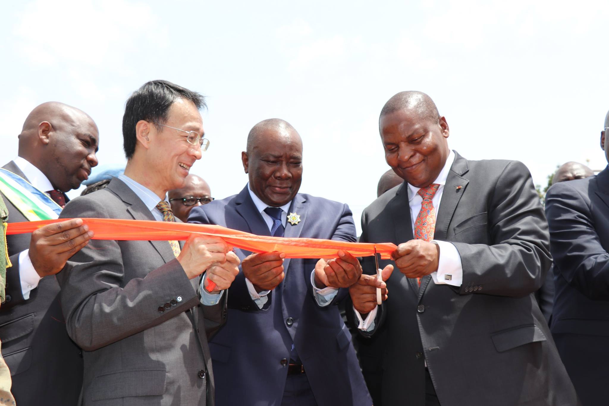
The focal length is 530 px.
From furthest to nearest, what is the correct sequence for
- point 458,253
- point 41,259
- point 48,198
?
point 48,198 > point 458,253 > point 41,259

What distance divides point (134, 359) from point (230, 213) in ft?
6.32

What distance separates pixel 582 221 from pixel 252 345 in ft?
10.5

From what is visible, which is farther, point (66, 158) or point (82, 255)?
point (66, 158)

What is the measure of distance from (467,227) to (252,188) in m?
2.12

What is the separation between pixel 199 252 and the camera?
11.0 feet

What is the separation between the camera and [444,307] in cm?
405

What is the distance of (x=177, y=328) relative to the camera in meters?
3.51

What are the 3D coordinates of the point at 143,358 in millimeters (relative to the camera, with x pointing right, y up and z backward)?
(-1003, -969, -3287)

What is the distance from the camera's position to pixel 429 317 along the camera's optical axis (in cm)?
404

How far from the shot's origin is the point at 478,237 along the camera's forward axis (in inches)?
165

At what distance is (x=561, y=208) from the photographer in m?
5.00

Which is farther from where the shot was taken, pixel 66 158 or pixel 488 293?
pixel 66 158

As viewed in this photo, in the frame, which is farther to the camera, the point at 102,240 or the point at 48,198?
the point at 48,198

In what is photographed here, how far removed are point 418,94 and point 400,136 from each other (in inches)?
20.6

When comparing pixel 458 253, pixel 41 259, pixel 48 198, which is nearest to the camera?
pixel 41 259

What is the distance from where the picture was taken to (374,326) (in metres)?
4.43

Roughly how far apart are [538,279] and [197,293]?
250 centimetres

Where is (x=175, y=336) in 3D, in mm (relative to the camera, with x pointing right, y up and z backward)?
(-851, -879, -3469)

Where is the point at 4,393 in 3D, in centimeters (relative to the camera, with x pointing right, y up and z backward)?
(-147, -94, -259)

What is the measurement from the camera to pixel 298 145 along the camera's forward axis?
529cm

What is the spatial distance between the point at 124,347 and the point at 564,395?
319 centimetres

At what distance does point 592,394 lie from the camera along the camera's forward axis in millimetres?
4664
